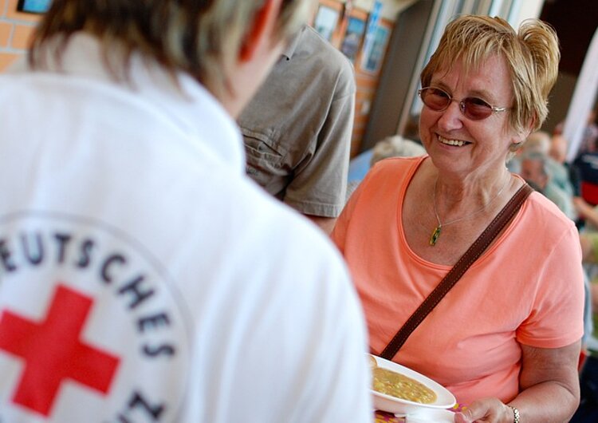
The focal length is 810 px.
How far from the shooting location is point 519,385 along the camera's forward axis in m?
2.10

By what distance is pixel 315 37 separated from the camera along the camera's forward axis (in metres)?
2.10

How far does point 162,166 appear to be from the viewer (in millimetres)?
771

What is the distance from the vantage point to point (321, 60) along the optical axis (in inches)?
81.5

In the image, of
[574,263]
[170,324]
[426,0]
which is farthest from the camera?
[426,0]

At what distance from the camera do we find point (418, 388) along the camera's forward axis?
184 cm

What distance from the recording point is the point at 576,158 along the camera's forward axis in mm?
9750

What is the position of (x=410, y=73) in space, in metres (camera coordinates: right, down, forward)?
(0.71, -0.88, 5.22)

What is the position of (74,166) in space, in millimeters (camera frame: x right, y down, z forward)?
(-214, -43, 775)

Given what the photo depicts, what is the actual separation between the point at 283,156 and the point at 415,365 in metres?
0.63

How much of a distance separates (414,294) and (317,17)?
2170 mm

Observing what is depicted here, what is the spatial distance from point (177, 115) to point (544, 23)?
1.67 metres

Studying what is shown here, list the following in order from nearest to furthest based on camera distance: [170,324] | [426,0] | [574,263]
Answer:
[170,324]
[574,263]
[426,0]

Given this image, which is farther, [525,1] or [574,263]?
[525,1]

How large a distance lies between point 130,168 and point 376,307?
1415 millimetres

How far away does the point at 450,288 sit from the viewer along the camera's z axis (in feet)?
6.75

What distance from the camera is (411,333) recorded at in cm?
203

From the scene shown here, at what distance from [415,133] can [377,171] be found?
114 inches

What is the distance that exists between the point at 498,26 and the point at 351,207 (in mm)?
634

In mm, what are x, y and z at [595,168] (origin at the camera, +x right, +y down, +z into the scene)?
(3240, -467, 8891)

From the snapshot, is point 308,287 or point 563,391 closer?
point 308,287

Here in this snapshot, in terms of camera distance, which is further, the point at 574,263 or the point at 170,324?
the point at 574,263

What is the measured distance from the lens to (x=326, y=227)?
2.28m
